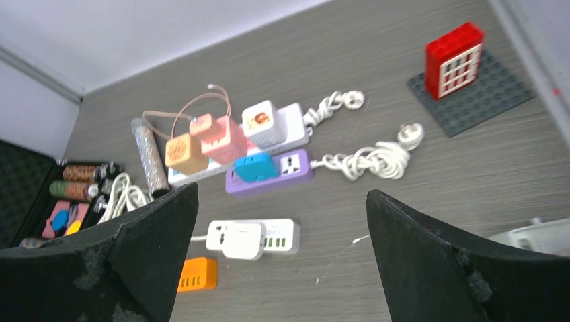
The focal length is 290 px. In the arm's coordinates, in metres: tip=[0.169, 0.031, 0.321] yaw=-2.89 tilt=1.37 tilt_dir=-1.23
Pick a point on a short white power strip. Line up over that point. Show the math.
Short white power strip: pixel (281, 243)
Where the gripper would land: (372, 266)
Gap right in the picture: about -0.126 m
Gap up in the picture: about 0.036 m
Picture right, in the arm's axes = (cos(yaw), sin(yaw)) = (cos(-2.89), sin(-2.89)) = (-0.969, -0.249)
Picture up, in the arm's axes = (-sin(yaw), cos(yaw)) = (0.249, -0.969)
Move = gap right * picture right + gap up * picture up = -0.126 * (-0.969, -0.249) + 0.036 * (0.249, -0.969) = (0.131, -0.004) m
New position = tip + move = (0.169, 0.031) + (0.131, -0.004) = (0.300, 0.027) m
Length of the move = sqrt(0.131^2 + (-0.004)^2) = 0.131 m
Lined up before the move (within 0.02 m)? 0.131 >= 0.02, so no
